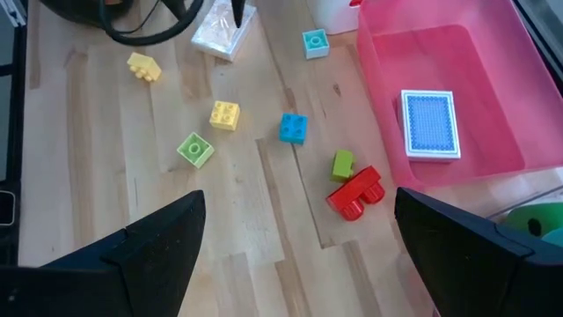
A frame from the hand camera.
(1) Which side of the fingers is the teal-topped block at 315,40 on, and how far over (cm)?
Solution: Right: 3.8 centimeters
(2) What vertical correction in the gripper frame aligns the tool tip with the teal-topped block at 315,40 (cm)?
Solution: Up: 6.7 centimeters
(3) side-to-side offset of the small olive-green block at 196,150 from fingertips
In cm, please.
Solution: Left: 11.8 centimeters
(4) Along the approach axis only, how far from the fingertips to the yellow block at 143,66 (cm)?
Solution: 31.5 centimeters
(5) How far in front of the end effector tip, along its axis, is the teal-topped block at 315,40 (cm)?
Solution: 34.0 centimeters
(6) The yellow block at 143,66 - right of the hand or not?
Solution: No
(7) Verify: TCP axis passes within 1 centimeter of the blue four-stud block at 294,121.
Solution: No
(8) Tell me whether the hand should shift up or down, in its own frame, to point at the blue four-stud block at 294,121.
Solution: Down
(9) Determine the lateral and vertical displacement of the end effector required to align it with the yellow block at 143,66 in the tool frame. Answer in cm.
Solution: Left: 19.9 centimeters, up: 3.3 centimeters
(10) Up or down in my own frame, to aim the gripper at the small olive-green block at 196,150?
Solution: Down
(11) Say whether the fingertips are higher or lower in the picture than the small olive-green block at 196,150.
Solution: Lower
